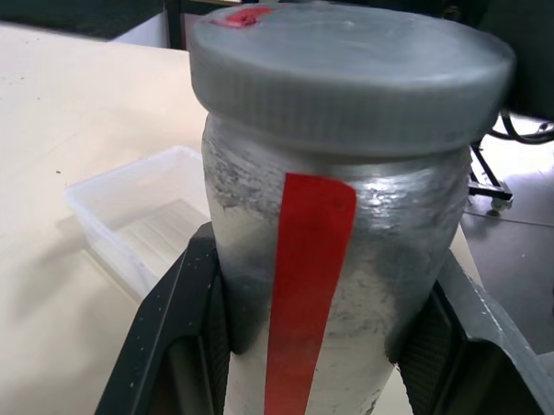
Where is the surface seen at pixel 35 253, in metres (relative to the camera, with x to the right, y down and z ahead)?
(-0.150, 0.029, 0.225)

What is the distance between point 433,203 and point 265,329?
37mm

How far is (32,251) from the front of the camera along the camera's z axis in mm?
227

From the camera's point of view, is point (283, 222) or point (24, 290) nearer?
point (283, 222)

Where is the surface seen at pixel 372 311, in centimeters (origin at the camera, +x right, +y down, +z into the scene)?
(1.6, 1.8, 6.2)

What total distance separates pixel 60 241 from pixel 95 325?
7.5 centimetres

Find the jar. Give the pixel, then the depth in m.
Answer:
(356, 287), 0.059 m

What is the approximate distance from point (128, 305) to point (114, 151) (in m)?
0.18

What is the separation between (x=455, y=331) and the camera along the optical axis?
60mm

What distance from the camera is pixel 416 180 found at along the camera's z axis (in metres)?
0.06

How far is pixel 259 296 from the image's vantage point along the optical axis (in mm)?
63

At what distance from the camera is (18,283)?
0.21 m

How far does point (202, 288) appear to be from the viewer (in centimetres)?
6.6

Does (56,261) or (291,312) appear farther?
(56,261)

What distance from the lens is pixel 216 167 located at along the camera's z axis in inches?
2.37

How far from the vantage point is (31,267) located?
0.22 metres

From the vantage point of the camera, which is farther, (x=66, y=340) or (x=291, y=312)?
(x=66, y=340)

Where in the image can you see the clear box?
[134, 222]
